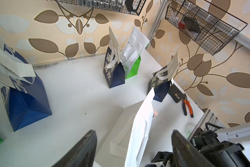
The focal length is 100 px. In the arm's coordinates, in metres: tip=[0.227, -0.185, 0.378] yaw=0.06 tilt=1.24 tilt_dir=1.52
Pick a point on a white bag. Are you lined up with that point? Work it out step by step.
White bag: at (140, 128)
Where the gripper would land if lowered vertically: (101, 165)
Gap right in the image ≈ 0.081 m
Gap up in the image ≈ 0.071 m
Image right, in the arm's axes = (cos(yaw), sin(yaw)) = (cos(0.06), sin(0.06)) = (0.998, 0.060)
Image up, in the arm's axes = (-sin(yaw), cos(yaw)) = (-0.060, 0.998)
Move = gap right · image right + gap up · image up = 0.081 · (0.998, 0.060) + 0.071 · (-0.060, 0.998) = (0.077, 0.076) m
New position = tip + move = (0.227, -0.185) + (0.077, 0.076) = (0.304, -0.109) m
Distance to move = √(0.077² + 0.076²) = 0.108 m
Lined up (within 0.02 m)? 0.108 ≥ 0.02, so no
